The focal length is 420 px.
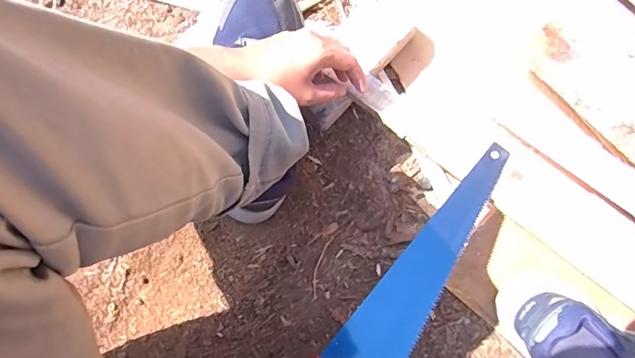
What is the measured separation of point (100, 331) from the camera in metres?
0.512

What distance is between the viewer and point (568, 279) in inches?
22.23

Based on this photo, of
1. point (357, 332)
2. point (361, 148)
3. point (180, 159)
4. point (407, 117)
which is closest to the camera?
point (180, 159)

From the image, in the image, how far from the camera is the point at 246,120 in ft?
1.146

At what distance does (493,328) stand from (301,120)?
1.362 feet

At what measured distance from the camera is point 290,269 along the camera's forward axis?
0.560 meters

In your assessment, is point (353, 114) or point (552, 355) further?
point (353, 114)

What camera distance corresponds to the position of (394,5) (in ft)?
1.875

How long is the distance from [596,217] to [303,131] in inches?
16.83

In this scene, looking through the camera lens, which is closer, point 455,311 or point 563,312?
point 563,312

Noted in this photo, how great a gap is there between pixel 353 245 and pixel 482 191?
0.185 meters

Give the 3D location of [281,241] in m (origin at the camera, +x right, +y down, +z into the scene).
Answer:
(-0.049, 0.084, 0.570)

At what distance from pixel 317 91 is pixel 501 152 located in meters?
0.243

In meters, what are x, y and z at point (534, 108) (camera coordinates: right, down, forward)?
(0.315, -0.102, 0.613)

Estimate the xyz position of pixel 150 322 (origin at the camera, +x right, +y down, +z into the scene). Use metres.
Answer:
(-0.207, 0.177, 0.523)

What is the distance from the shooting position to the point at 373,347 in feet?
1.514

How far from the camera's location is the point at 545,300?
50.0 centimetres

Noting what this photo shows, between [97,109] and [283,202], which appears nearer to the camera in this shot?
[97,109]

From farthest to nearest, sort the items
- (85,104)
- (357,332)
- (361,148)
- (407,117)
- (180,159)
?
(361,148), (407,117), (357,332), (180,159), (85,104)

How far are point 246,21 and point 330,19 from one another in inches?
8.21

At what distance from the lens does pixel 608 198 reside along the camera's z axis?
0.564 meters

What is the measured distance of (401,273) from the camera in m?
0.483

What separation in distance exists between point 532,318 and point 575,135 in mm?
265
